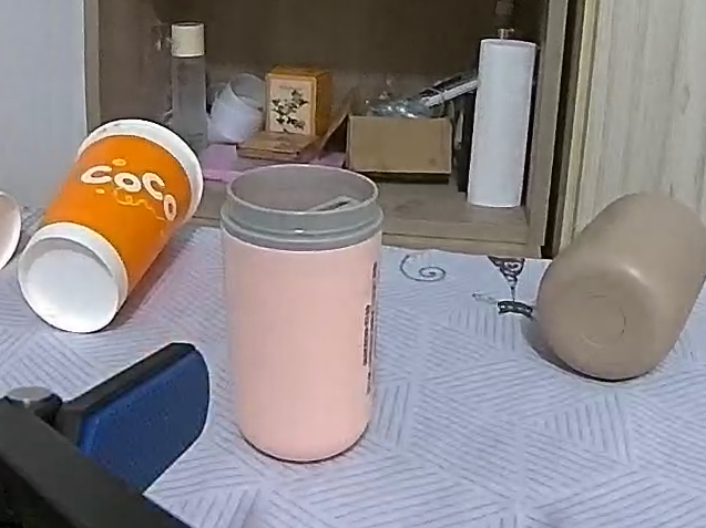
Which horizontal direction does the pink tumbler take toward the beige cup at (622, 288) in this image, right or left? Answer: right
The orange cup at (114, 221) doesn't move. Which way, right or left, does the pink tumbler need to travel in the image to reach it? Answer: left
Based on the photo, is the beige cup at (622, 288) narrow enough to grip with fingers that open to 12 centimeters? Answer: Yes.
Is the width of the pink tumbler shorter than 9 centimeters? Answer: Yes.
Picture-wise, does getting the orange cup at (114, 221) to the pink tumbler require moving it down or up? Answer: down
